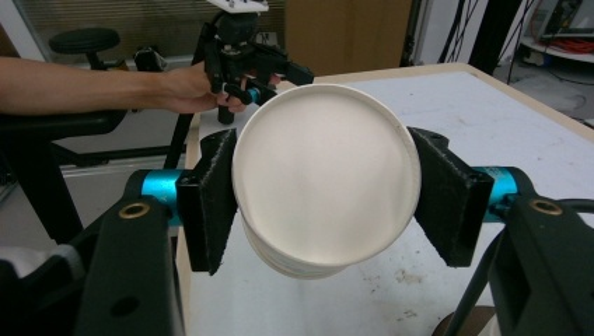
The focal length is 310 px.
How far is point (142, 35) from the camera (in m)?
2.501
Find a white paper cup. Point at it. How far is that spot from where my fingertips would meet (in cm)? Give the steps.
Where the fingertips would meet: at (320, 185), depth: about 11.2 cm
White paper cup: at (325, 177), depth: about 9.3 cm
Forward = object depth - fingertip depth = 9.3 - 11.2 = -1.9 cm
Right of the fingertips: about 0.0 cm
Down from the fingertips: about -0.4 cm
Total distance = sqrt(forward^2 + right^2 + down^2) = sqrt((-1.9)^2 + 0.0^2 + (-0.4)^2) = 1.9 cm
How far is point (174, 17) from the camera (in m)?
2.476
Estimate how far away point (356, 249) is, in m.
0.088
